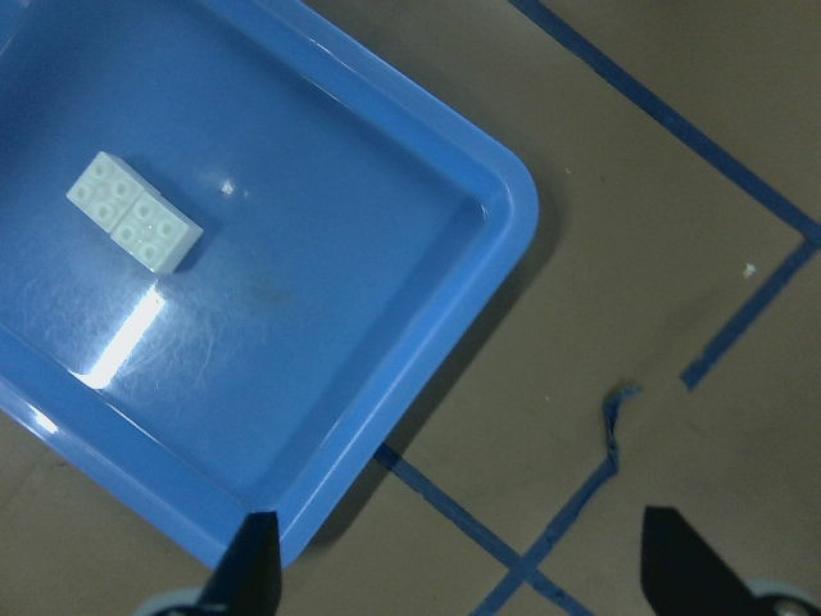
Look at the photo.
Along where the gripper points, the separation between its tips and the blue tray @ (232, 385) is 17.9 centimetres.
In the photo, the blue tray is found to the left of the gripper.
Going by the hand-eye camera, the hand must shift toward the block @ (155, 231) up.
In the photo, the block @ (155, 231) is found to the left of the gripper.
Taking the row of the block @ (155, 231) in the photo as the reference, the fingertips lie below it.
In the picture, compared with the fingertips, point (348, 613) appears lower.
